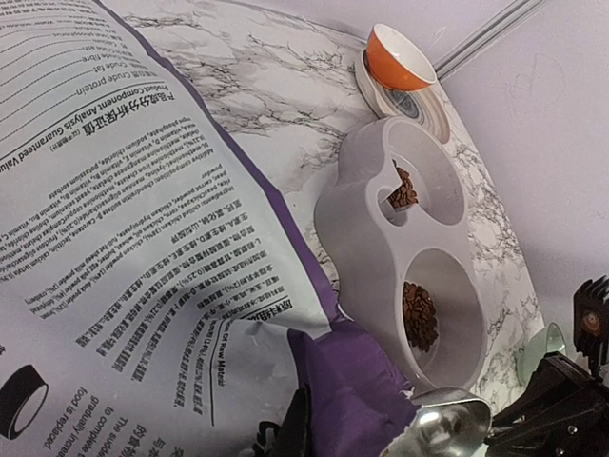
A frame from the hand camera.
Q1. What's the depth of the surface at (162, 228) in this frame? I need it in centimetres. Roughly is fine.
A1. 10

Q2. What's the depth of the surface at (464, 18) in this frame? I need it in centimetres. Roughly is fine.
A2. 50

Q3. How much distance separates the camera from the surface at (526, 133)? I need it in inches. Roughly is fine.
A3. 21

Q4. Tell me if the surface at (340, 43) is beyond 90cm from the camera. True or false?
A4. False

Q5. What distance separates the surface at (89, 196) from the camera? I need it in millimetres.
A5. 87

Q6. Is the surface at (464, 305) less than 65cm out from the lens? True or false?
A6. True

